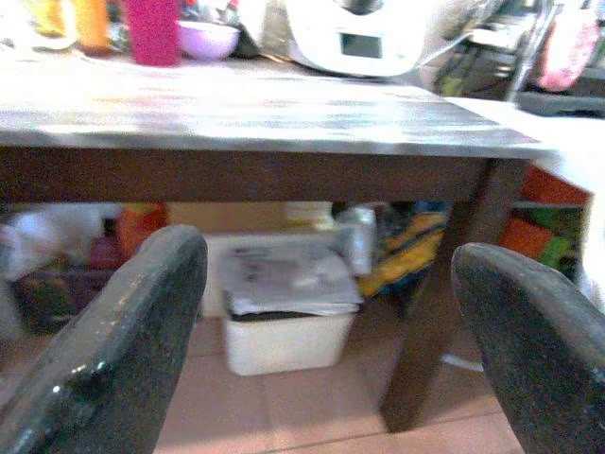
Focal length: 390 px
How far off is the spot at pixel (x=487, y=26) from whoever took this picture?
897 millimeters

Judging from the image, how far is the spot at pixel (x=487, y=26) from the spot at pixel (x=310, y=204)?
599 millimeters

Would the spot at pixel (x=310, y=204) be more than 2300 millimeters from the camera in this shot? True or false?
false

Is the spot at pixel (x=57, y=132) farther from the camera than the spot at pixel (x=551, y=91), or is it the other way around?
the spot at pixel (x=551, y=91)

Need depth of the spot at pixel (x=245, y=288) from the camera.
842 millimeters

